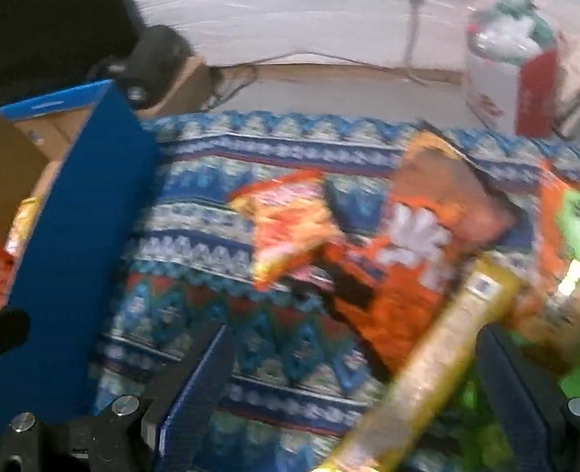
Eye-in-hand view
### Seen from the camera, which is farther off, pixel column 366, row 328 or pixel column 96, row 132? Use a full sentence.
Looking at pixel column 366, row 328 and pixel column 96, row 132, the one further back is pixel column 96, row 132.

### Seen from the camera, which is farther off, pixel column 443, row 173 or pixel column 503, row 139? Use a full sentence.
Looking at pixel column 443, row 173 and pixel column 503, row 139, the one further back is pixel column 503, row 139.

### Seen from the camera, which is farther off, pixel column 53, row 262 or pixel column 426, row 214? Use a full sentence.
Looking at pixel column 53, row 262 and pixel column 426, row 214, the one further back is pixel column 53, row 262.

